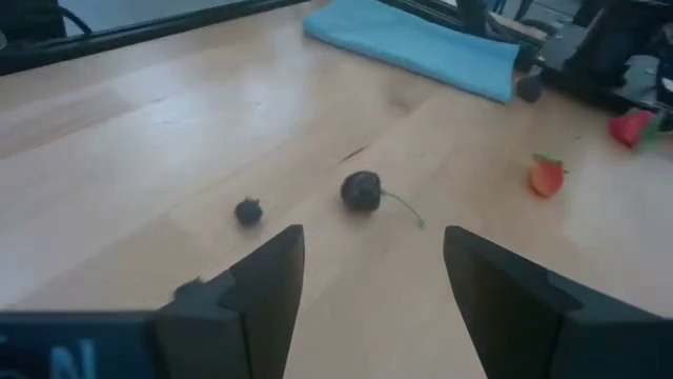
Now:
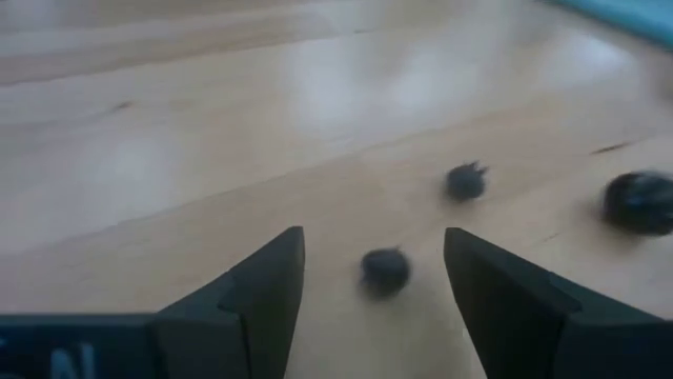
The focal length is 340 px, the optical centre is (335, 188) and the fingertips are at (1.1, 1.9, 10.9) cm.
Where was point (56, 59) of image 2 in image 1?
out of view
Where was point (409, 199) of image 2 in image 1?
[212, 235]
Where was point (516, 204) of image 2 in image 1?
[288, 216]
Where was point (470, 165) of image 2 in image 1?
[249, 199]
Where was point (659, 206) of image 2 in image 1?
[370, 190]
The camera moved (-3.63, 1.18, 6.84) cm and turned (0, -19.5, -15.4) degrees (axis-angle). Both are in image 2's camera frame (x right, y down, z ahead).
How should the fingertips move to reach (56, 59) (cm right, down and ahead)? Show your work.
In image 1: out of view, so can't triangulate
Depth: about 15.5 cm
Right of the camera: about -12.9 cm
Down from the camera: about -6.0 cm
From the fingertips = (right, down, depth) - fingertips = (-12.9, -6.0, 15.5) - (1.1, 1.9, 10.9) = (-14.0, -7.9, 4.6) cm
Between the fingers? no
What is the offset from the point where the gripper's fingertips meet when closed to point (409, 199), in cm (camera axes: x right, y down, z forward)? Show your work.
In image 1: (212, 235)
Lens distortion: small
Corrected for the turn = (212, 235) rotated by (0, 19.5, 15.4) degrees = (324, 215)
Parallax in x = 324 - 409 = -85 px
Pixels from centre = 324 - 335 = -11 px
Depth = (focal length * move right - pixels from centre * move ahead) / parallax = (340 * (-3.63) - (-11) * 6.84) / (-85) = (-1234.2 - (-75.24)) / (-85) = -1158.96 / (-85) = 13.6 cm
Right of the camera = (x - centre x) * depth / focal length = (409 - 335) * 13.6 / 340 = 3.0 cm
Down from the camera = (y - centre y) * depth / focal length = (199 - 188) * 13.6 / 340 = 0.4 cm
From the fingertips = (right, down, depth) - fingertips = (3.0, 0.4, 13.6) - (1.1, 1.9, 10.9) = (1.9, -1.5, 2.7) cm
Between the fingers? no
